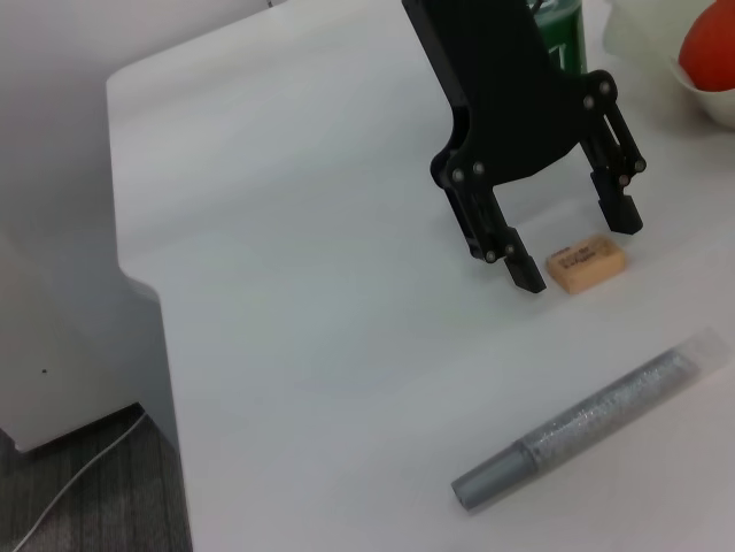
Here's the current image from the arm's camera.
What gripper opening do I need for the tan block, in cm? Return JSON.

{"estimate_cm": 2.3}

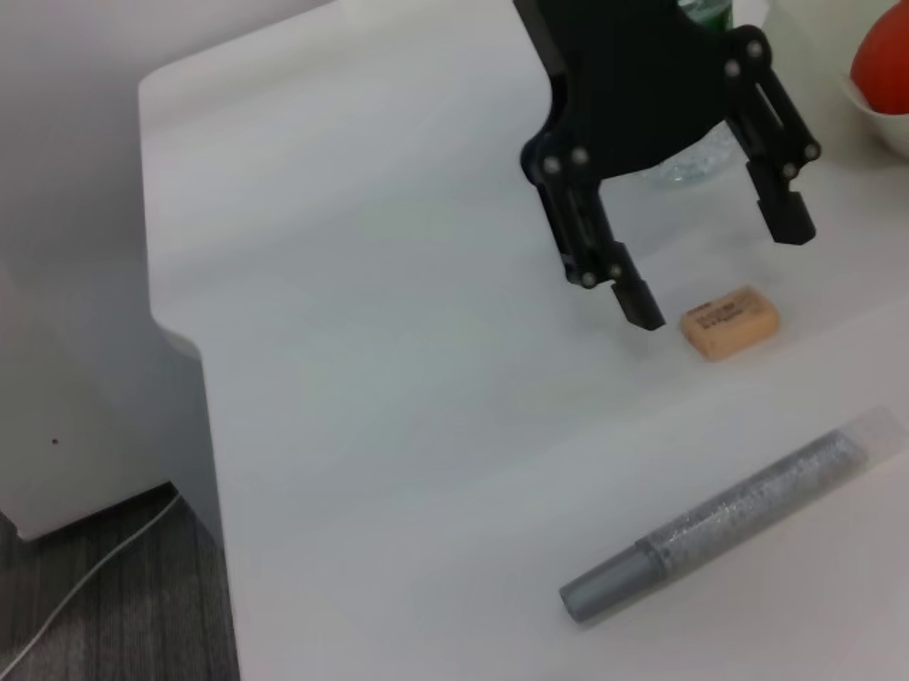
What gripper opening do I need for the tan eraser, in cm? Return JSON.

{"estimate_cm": 2.4}

